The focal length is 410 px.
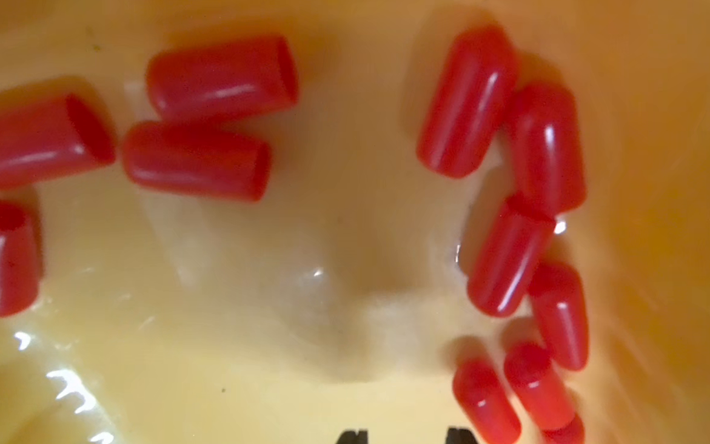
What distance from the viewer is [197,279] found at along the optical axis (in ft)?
0.334

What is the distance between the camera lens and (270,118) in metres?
0.082

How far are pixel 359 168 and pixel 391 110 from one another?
1.3 centimetres

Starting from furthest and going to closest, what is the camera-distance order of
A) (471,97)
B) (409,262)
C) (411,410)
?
(411,410)
(409,262)
(471,97)

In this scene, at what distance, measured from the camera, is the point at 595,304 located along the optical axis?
9.2 centimetres

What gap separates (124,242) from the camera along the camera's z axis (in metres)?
0.098

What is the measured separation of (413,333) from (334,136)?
50mm

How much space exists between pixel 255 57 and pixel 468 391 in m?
0.089

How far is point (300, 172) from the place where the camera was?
86mm

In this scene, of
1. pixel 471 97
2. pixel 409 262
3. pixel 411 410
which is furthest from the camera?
pixel 411 410

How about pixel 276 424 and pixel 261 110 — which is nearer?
pixel 261 110

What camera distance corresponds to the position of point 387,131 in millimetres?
80

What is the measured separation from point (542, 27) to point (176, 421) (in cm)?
13.3

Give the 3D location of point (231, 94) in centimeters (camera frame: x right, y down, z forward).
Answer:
(-2.1, -2.1, 7.6)

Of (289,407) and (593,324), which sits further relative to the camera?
(289,407)

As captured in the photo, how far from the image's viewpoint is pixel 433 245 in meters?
0.090

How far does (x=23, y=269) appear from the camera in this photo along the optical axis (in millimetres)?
98

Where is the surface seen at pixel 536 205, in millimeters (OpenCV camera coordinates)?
(37, -3, 78)

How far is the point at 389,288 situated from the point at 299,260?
22mm

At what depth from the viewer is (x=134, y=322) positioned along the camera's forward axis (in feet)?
0.361

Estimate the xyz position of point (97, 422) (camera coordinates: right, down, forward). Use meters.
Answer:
(-0.073, 0.054, 0.128)

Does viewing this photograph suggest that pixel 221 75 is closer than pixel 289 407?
Yes

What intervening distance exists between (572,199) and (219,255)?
7.8 cm
